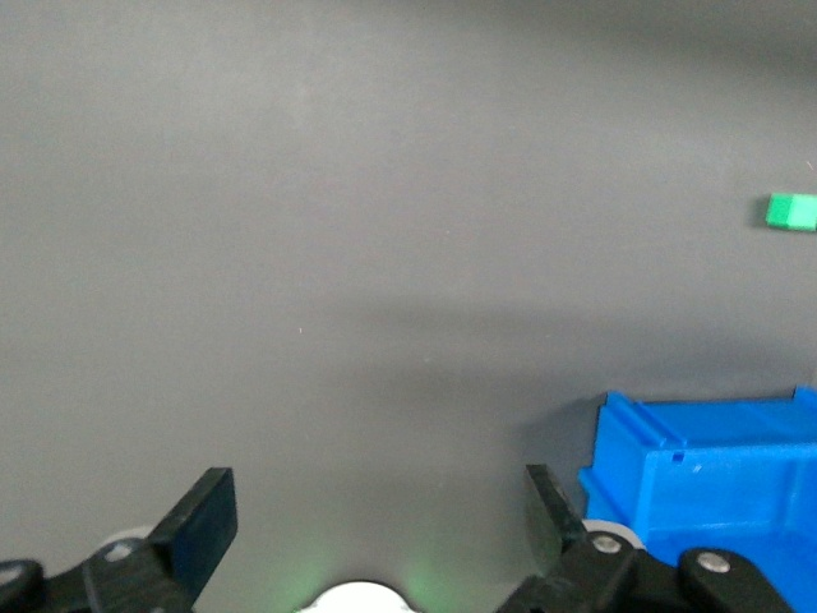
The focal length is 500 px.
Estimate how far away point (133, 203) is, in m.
0.543
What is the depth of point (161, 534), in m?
0.115
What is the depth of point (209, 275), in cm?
57.2
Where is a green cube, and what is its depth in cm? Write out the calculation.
Position in the image: (793, 211)
Edges: (791, 194), (791, 229)
Apparent span = 229 - 194 = 35 px
Actual span ~ 4.0 cm
Distance from the camera = focal length * actual span / apparent span = 500 * 4.0 / 35 = 57.1 cm
